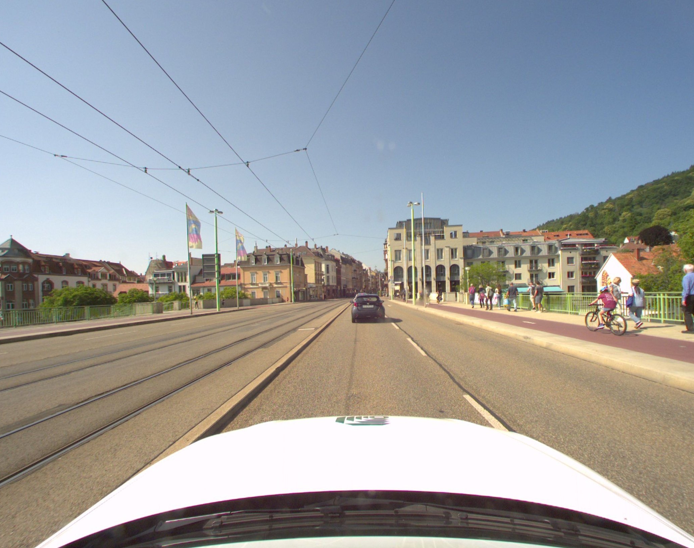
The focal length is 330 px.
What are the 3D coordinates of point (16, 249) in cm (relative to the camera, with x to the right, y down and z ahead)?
(-7220, -514, 7432)

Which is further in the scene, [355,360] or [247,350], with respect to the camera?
[247,350]

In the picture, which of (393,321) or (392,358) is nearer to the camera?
(392,358)

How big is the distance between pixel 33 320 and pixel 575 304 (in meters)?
30.4

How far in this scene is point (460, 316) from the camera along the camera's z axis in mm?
16993

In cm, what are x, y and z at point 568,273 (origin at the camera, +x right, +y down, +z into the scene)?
(4298, -11, 6160)

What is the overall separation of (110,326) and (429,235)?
5951cm

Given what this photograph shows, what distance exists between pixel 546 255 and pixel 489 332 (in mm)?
61725

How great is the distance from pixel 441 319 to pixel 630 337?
385 inches

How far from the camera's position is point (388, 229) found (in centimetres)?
6786

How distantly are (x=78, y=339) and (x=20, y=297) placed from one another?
274 feet

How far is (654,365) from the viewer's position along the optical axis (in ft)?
17.4

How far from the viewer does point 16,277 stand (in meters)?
72.7

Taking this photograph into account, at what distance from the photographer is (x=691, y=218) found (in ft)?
107

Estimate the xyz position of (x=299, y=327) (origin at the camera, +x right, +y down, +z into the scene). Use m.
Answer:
(-2.07, 2.33, 14.20)

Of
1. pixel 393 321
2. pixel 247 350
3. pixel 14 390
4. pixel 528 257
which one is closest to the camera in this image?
pixel 14 390

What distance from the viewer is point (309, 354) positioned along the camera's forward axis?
799 cm

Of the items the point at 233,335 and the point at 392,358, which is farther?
the point at 233,335

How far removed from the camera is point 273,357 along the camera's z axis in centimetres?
745

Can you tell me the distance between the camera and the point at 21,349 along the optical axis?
37.1ft

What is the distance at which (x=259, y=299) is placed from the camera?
190 ft

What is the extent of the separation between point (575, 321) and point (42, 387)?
15477 millimetres

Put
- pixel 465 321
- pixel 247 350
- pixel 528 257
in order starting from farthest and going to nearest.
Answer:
pixel 528 257, pixel 465 321, pixel 247 350
